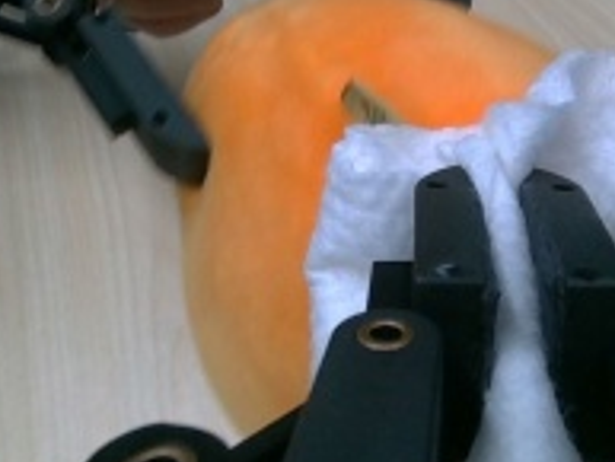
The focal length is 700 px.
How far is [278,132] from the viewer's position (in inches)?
5.05

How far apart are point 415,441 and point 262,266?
6.6 centimetres

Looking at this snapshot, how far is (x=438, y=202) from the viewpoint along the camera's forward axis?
8.8 centimetres

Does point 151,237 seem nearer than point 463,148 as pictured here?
No

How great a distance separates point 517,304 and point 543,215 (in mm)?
12

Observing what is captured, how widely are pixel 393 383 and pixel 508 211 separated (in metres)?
0.041

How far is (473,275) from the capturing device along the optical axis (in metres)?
0.072

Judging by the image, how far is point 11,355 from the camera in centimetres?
24.7

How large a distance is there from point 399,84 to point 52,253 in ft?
0.622

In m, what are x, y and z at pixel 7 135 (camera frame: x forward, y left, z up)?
(0.323, 0.128, 0.043)

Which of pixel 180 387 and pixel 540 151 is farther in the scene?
pixel 180 387

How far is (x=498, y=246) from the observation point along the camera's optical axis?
3.54 inches

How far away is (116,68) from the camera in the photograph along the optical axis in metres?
0.154

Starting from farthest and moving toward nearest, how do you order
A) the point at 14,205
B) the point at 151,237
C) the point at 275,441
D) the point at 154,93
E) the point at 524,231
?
1. the point at 14,205
2. the point at 151,237
3. the point at 154,93
4. the point at 524,231
5. the point at 275,441

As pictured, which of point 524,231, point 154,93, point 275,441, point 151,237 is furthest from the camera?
point 151,237

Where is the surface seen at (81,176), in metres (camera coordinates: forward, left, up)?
(0.298, 0.090, 0.023)

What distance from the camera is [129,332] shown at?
244 mm

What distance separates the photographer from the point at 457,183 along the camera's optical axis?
0.305 feet

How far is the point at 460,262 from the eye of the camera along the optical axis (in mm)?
75

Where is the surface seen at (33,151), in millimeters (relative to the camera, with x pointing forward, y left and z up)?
(314, 114, 35)

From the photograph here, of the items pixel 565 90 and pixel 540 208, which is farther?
pixel 565 90

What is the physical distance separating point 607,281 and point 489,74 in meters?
0.062
